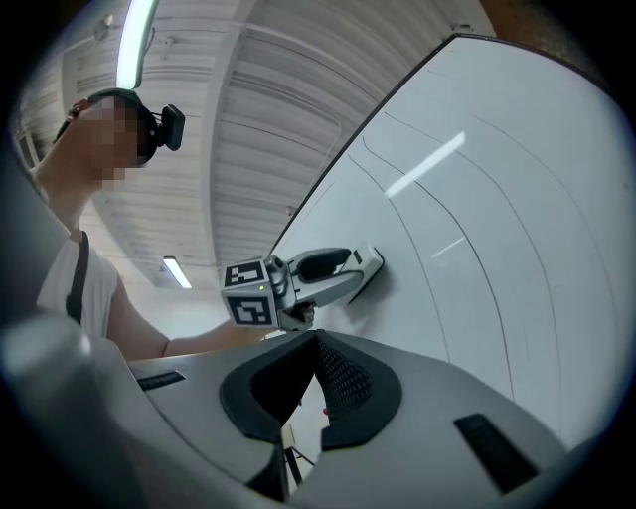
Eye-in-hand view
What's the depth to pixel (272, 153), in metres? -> 1.488
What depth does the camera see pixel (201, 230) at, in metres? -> 2.104
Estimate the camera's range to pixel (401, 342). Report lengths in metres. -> 0.219
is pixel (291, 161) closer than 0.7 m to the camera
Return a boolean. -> False
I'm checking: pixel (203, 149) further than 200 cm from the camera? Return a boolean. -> False
